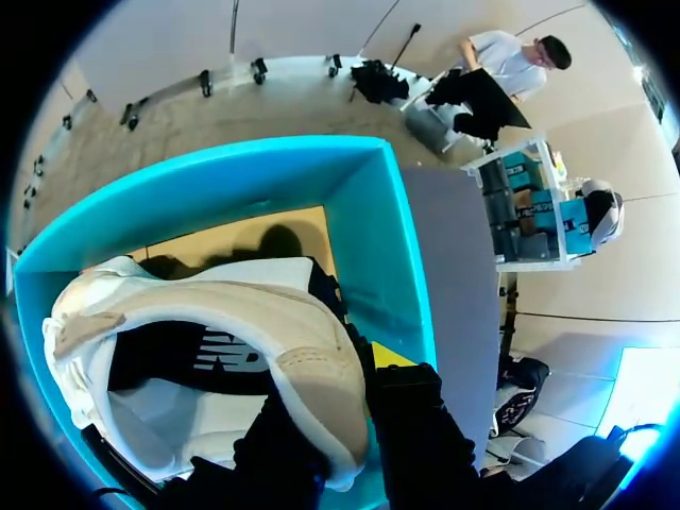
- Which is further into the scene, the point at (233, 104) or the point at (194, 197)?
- The point at (233, 104).
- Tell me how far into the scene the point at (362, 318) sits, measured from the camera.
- 0.209 m.
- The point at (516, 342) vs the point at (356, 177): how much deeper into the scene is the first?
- 1.324 m.
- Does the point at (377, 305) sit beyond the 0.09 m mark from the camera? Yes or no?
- Yes.
